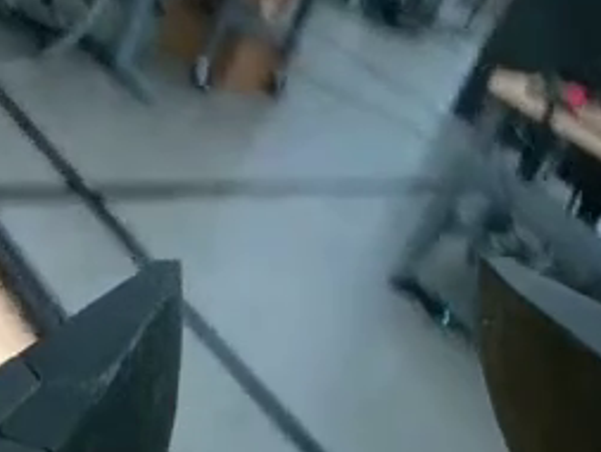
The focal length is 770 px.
Q1. Is distance camera to point (x=400, y=419) smaller than 20 ft?
A1. Yep.

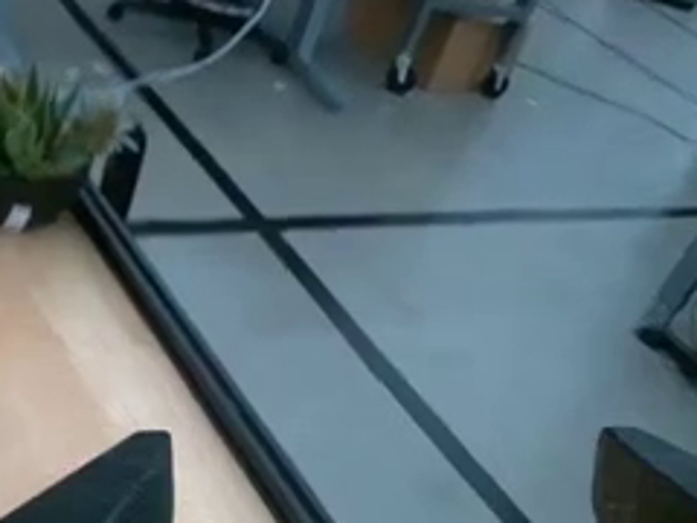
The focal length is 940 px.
Q2. Is distance camera to point (x=36, y=431) smaller than 2.7 ft?
A2. Yep.

